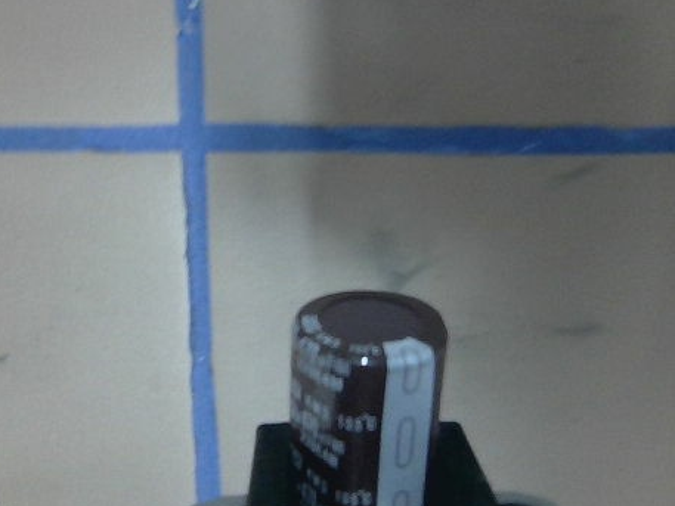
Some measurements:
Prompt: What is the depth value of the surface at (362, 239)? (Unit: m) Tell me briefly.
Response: It's about 0.256 metres away.

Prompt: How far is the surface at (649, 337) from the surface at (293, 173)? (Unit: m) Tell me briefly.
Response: Around 0.151 metres, point to point.

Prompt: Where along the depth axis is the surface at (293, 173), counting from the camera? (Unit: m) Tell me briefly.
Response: Somewhere near 0.249 metres.

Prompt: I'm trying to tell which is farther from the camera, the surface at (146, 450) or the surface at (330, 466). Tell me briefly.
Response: The surface at (146, 450).

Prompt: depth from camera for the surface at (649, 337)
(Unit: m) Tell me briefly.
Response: I'd say 0.270 metres.

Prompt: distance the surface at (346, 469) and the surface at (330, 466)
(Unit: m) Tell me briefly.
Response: Somewhere around 0.004 metres.

